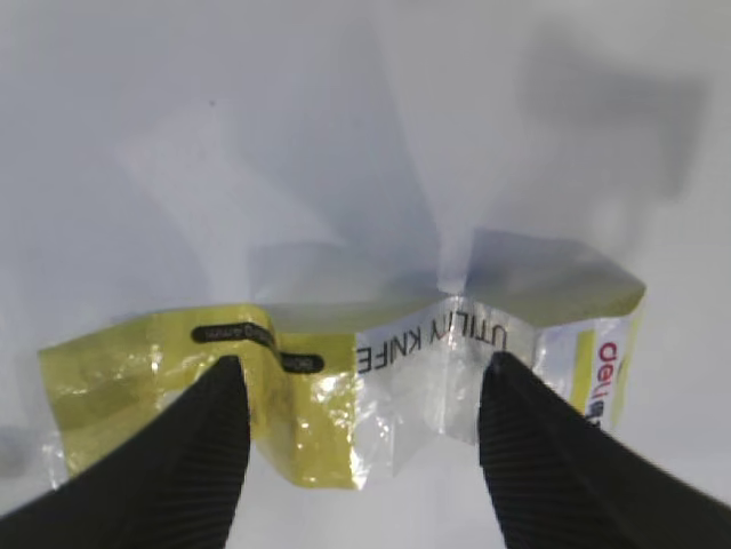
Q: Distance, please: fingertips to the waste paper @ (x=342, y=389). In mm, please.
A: 6 millimetres
